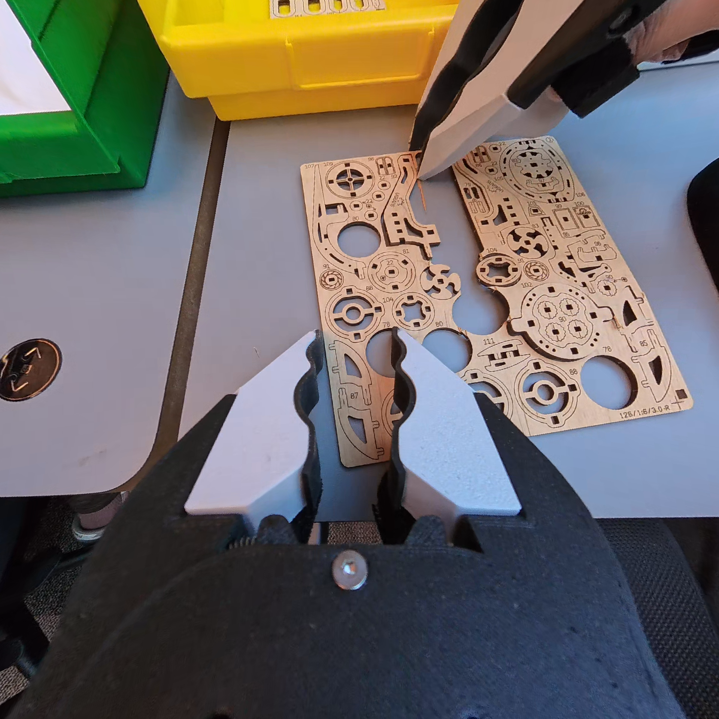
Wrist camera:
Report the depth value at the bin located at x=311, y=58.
163 millimetres
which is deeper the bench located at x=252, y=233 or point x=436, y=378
the bench located at x=252, y=233
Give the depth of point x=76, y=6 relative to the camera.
146 millimetres
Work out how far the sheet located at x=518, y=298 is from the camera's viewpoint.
158 millimetres
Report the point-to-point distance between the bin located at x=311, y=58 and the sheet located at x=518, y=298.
171 millimetres
